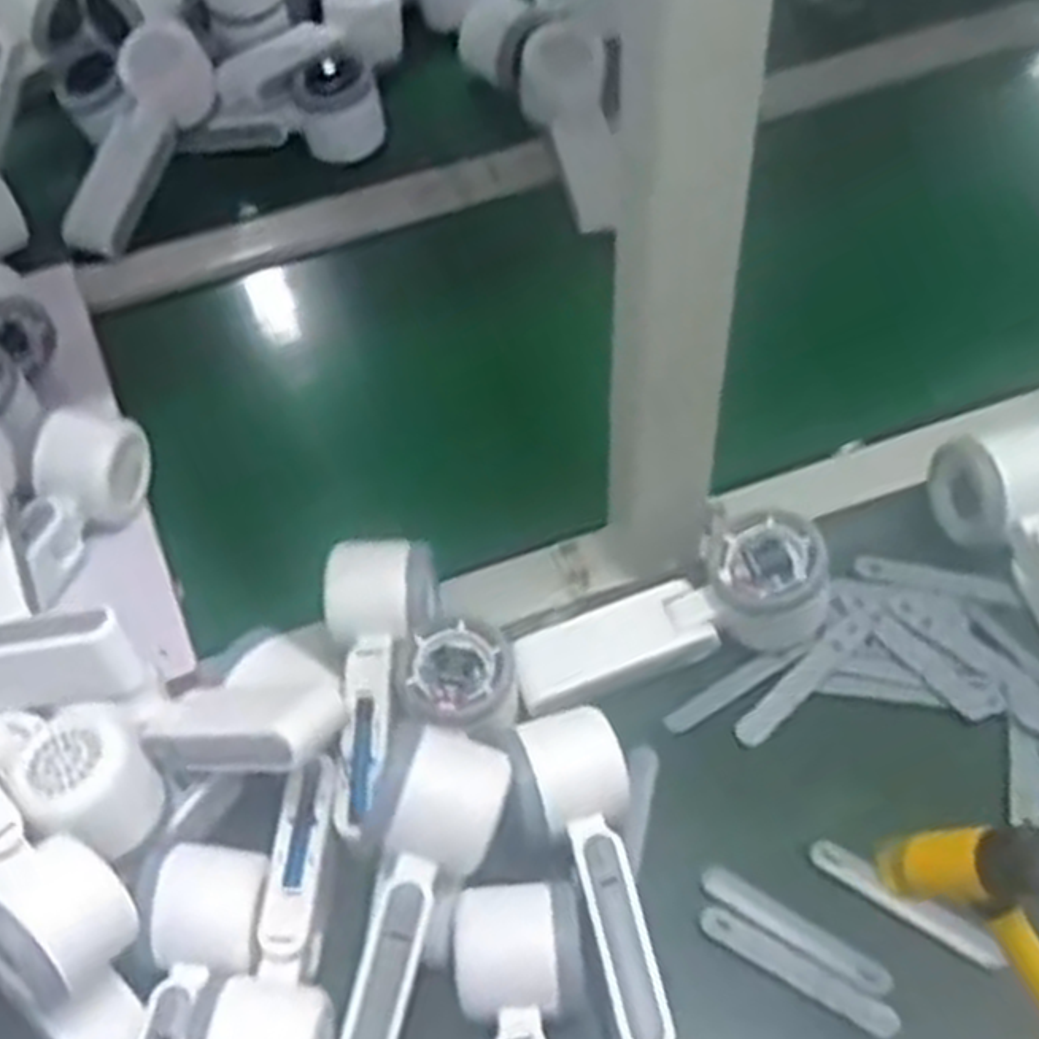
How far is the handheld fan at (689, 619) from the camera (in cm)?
65.9
